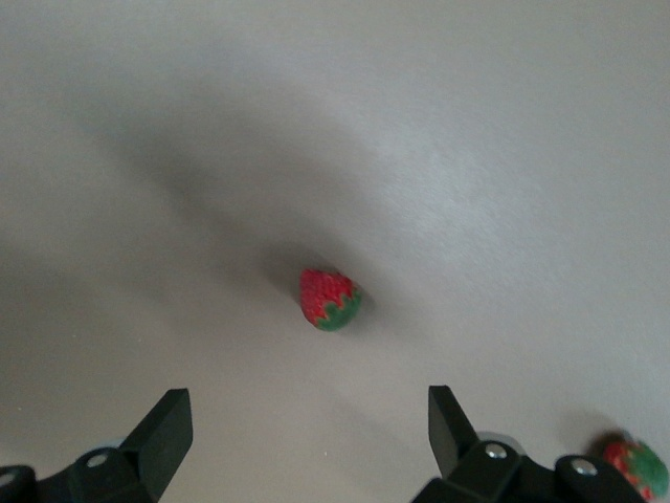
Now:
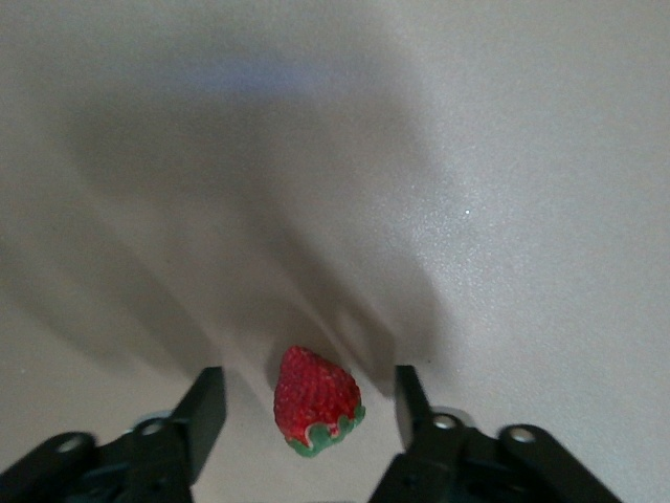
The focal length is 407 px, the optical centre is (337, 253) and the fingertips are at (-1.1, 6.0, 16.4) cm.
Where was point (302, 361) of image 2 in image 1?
[311, 274]
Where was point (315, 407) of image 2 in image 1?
[324, 294]
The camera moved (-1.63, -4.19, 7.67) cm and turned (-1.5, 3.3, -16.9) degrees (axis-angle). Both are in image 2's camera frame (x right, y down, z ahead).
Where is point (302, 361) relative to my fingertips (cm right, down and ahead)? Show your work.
In image 1: (311, 274)
Lens distortion: small
Corrected for the turn = (311, 274) rotated by (1.5, -3.3, 16.9) degrees = (284, 252)
Parallax in y = 252 - 361 = -109 px
Pixels from centre = 252 - 253 = -1 px
Depth = (focal length · move down - pixels from centre · move ahead) / parallax = (407 · (-4.19) - (-1) · 7.67) / (-109) = (-1705.33 - (-7.67)) / (-109) = -1697.66 / (-109) = 15.6 cm
Right of the camera = (x - centre x) · depth / focal length = (302 - 337) · 15.6 / 407 = -1.3 cm
Down from the camera = (y - centre y) · depth / focal length = (361 - 253) · 15.6 / 407 = 4.1 cm
Offset = (right, down, depth) - fingertips = (-1.3, 4.1, 15.6) - (-1.1, 6.0, 16.4) = (-0.2, -1.9, -0.8) cm
Between the fingers? no
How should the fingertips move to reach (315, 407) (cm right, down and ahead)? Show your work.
In image 1: (324, 294)
Lens distortion: small
Corrected for the turn = (324, 294) rotated by (1.5, -3.3, 16.9) degrees = (291, 275)
Parallax in y = 275 - 407 = -132 px
Pixels from centre = 275 - 253 = 22 px
Depth = (focal length · move down - pixels from centre · move ahead) / parallax = (407 · (-4.19) - 22 · 7.67) / (-132) = (-1705.33 - 168.74) / (-132) = -1874.07 / (-132) = 14.2 cm
Right of the camera = (x - centre x) · depth / focal length = (315 - 337) · 14.2 / 407 = -0.8 cm
Down from the camera = (y - centre y) · depth / focal length = (407 - 253) · 14.2 / 407 = 5.4 cm
Offset = (right, down, depth) - fingertips = (-0.8, 5.4, 14.2) - (-1.1, 6.0, 16.4) = (0.3, -0.6, -2.2) cm
Between the fingers? yes
